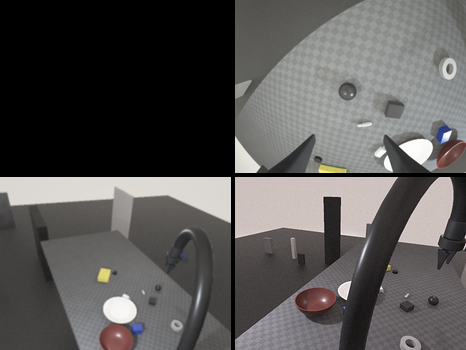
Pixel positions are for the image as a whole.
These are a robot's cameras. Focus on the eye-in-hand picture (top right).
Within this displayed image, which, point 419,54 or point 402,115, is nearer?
point 419,54

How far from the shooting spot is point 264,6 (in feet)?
3.19

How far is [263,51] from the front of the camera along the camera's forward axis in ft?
3.79

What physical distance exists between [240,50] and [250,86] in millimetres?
679

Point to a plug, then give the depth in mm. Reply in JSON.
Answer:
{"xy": [364, 124], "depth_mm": 295}

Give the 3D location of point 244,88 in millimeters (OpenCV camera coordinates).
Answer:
(-1759, 39, 1279)

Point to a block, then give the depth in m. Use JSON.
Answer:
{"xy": [394, 109], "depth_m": 0.263}

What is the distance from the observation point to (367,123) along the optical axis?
29.5 centimetres

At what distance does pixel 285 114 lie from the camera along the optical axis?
33.5 centimetres

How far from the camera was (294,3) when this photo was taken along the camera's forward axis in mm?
953

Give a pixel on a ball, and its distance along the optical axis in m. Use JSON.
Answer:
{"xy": [347, 91], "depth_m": 0.244}

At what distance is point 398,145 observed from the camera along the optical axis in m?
0.32

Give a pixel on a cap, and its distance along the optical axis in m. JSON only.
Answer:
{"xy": [318, 159], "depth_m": 0.362}

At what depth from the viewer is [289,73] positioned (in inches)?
11.52

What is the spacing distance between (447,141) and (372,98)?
0.40 metres

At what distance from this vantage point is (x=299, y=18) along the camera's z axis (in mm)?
1006

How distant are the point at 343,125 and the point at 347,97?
11.5 cm

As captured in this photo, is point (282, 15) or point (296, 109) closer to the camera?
point (296, 109)

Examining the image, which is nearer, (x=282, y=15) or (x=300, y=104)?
(x=300, y=104)

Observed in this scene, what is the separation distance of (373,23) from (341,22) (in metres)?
0.08

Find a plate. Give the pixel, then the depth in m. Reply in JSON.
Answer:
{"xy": [414, 151], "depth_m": 0.319}

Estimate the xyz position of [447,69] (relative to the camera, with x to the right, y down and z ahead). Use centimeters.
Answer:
(28.3, -5.0, 23.8)
